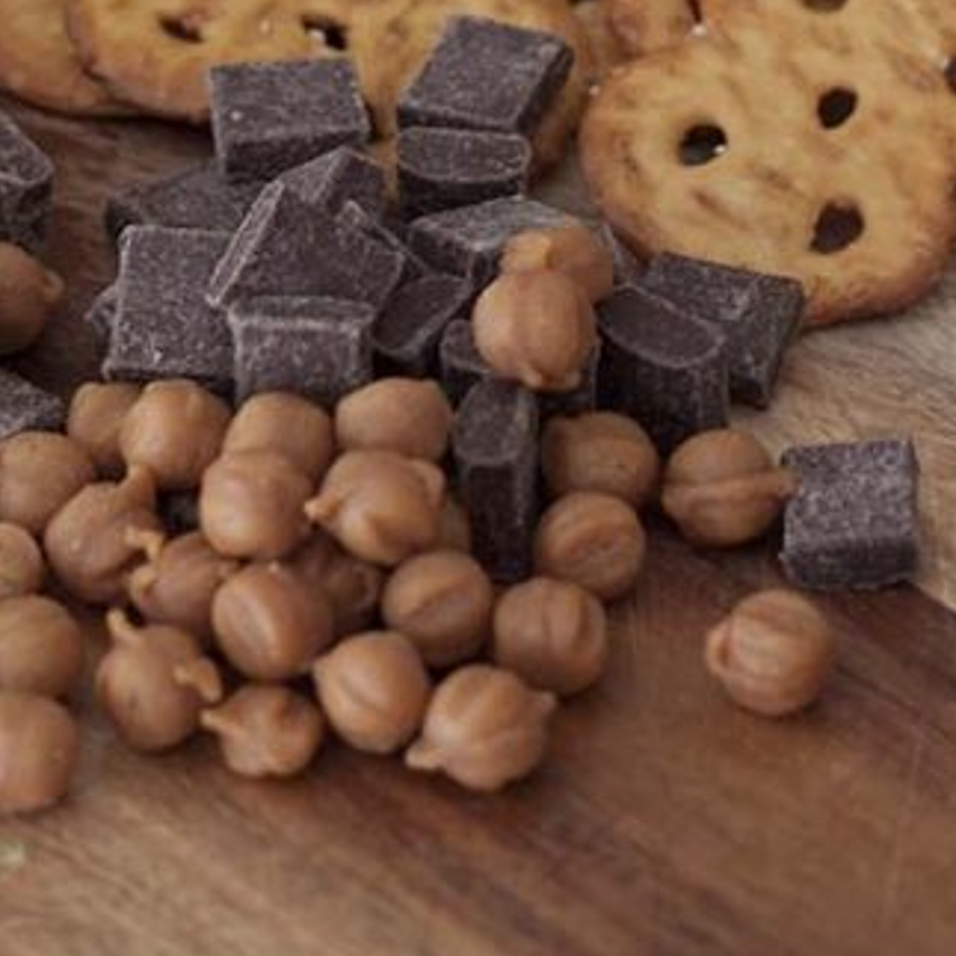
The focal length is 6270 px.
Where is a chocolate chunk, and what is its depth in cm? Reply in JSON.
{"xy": [309, 256], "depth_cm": 58.7}
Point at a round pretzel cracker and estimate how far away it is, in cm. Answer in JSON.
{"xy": [836, 105], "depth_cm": 61.9}
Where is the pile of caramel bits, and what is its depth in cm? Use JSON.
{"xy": [247, 587], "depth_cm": 56.5}
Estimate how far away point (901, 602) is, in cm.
57.9
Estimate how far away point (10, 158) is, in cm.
61.1
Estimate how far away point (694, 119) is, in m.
0.617
